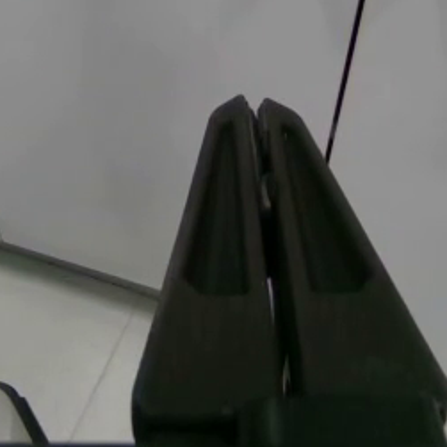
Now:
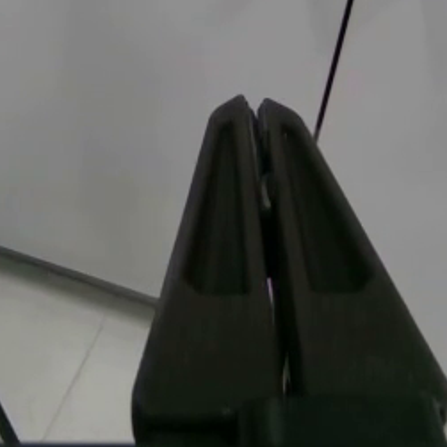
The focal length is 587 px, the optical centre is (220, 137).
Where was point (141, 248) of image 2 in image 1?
[162, 247]
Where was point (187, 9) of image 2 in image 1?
[200, 8]
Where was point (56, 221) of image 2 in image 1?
[77, 223]
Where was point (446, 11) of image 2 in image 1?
out of view
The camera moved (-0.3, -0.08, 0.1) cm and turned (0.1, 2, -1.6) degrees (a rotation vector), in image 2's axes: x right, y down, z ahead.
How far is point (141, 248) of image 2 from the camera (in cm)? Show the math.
Same point in image 1: (162, 247)
Lens distortion: small
Corrected for the turn = (162, 247) rotated by (-0.1, -2, 1.6) degrees = (138, 247)
Shift in x = 138 - 141 = -3 px, too small to triangulate
Depth ≈ 65.3 cm
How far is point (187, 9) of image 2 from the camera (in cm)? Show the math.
Same point in image 1: (200, 8)
Lens distortion: small
Corrected for the turn = (200, 8) rotated by (-0.1, -2, 1.6) degrees = (183, 8)
Shift in x = 183 - 187 = -4 px, too small to triangulate
Depth ≈ 44.0 cm
